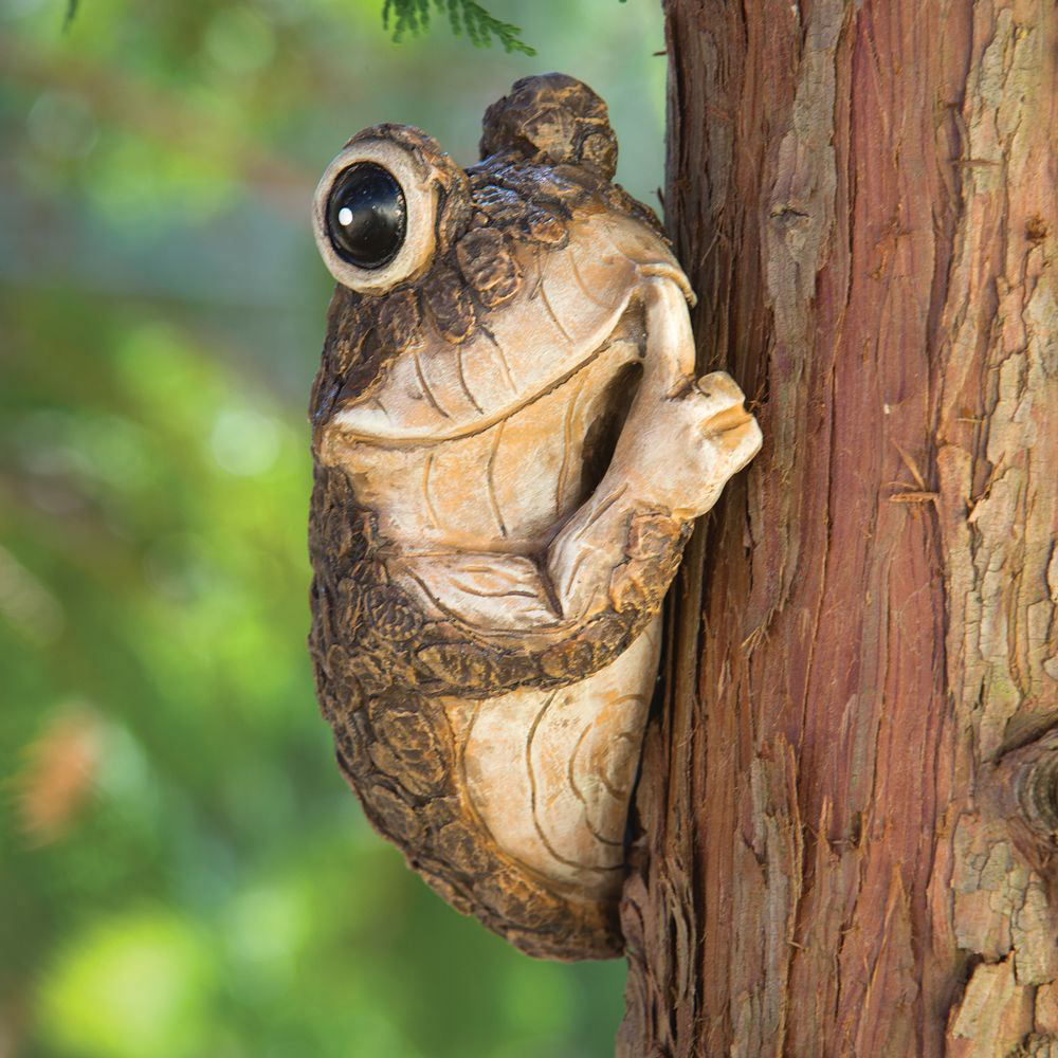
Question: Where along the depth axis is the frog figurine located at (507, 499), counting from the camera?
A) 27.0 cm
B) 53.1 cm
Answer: B

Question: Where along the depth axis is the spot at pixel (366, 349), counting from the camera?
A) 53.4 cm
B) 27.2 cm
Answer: A

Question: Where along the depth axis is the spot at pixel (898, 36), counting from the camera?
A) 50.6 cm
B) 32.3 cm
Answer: A

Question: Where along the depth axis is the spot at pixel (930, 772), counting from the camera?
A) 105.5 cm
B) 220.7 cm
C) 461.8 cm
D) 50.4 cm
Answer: D

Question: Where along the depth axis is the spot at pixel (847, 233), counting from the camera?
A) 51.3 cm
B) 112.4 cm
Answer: A

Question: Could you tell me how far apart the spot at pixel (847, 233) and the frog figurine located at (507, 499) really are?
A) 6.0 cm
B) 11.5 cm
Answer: B

